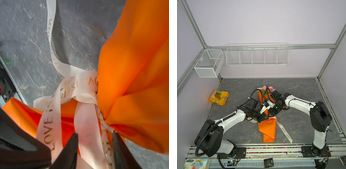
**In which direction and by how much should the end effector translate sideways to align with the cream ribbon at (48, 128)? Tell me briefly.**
0.048 m left or so.

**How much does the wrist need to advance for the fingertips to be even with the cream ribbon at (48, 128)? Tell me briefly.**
About 0.010 m.

